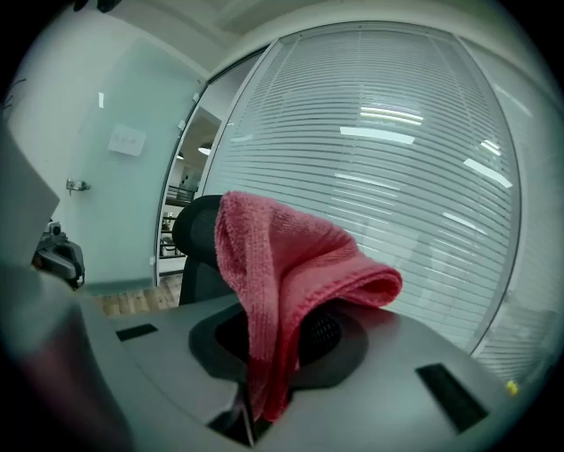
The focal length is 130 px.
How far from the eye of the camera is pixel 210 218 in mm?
239

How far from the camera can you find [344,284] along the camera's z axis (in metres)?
0.060

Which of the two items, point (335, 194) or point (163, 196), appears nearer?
point (335, 194)

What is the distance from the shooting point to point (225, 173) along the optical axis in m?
0.515

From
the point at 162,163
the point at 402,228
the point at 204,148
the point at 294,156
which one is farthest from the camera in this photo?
the point at 204,148

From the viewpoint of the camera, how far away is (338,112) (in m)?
0.314

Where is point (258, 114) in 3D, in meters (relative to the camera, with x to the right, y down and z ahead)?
(-0.101, -0.466, 0.464)

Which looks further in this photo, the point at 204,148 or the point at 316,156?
the point at 204,148

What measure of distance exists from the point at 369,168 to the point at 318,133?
18.4cm

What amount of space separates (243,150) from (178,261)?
1.879 m

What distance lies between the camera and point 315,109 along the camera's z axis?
351 mm

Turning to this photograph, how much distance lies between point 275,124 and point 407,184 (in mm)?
457

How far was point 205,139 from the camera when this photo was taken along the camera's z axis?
3035mm

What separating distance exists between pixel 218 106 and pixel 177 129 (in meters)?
0.744

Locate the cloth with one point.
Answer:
(284, 256)

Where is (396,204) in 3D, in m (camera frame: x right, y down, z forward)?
(0.255, -0.048, 0.244)

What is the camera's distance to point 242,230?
0.212ft

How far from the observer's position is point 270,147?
1.388 ft
